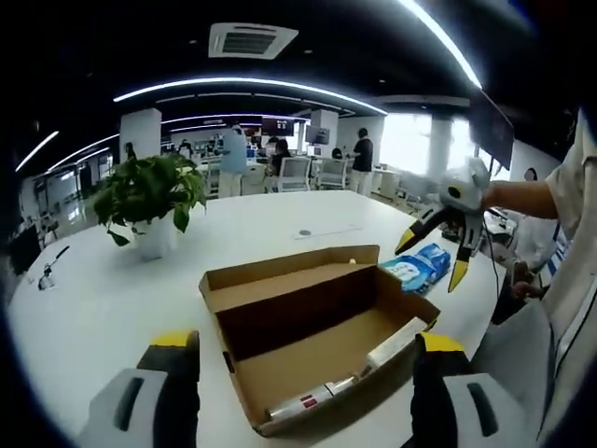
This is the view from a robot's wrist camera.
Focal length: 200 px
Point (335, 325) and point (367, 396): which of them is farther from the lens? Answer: point (335, 325)
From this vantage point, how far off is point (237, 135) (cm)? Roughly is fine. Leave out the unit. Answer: 221
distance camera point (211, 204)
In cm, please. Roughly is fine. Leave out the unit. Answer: 89
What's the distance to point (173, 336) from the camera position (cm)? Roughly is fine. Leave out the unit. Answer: 8
